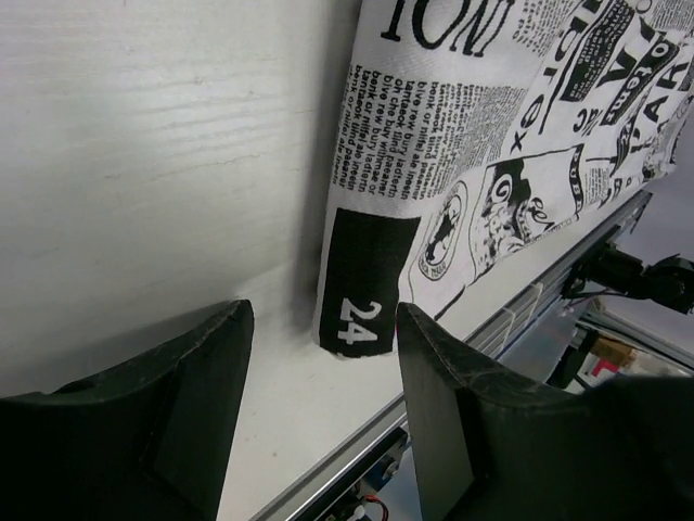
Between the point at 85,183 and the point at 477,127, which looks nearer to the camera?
the point at 85,183

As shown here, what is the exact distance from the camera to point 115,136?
95 millimetres

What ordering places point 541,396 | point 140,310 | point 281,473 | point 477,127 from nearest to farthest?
point 541,396 → point 140,310 → point 477,127 → point 281,473

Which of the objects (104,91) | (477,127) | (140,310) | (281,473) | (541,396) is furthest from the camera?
(281,473)

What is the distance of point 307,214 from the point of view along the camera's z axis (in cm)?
15.4

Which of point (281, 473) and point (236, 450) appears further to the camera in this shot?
point (281, 473)

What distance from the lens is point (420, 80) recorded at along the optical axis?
128 millimetres

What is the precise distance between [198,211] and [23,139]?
4.5 centimetres

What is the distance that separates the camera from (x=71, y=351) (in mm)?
113

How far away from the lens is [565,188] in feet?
1.102

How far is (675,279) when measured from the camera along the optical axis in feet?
1.964

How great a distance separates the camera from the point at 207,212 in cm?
12.3

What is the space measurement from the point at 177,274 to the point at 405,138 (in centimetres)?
8.2

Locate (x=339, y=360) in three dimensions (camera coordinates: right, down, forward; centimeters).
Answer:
(0.1, 5.1, 22.7)

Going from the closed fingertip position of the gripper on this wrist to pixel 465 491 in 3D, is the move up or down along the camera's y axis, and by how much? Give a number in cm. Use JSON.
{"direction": "down", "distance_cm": 2.1}

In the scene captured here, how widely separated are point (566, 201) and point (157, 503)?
0.367 m

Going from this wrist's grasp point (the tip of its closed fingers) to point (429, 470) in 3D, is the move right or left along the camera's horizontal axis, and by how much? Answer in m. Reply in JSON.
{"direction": "right", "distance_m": 0.026}

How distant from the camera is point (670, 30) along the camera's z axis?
13.43 inches

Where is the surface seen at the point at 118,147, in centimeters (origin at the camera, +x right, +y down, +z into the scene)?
(-5.0, -2.7, 9.7)

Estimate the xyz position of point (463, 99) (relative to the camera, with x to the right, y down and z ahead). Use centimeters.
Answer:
(4.2, -5.5, 14.1)

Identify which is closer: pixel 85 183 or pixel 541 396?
pixel 541 396

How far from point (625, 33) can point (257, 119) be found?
0.267 metres

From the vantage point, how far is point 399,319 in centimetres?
14.7

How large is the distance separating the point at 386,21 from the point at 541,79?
13.3 cm

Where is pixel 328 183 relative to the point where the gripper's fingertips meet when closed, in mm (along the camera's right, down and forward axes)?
(1, -46, 5)

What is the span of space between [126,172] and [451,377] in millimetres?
87

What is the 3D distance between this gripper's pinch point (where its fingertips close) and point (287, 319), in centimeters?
3.1
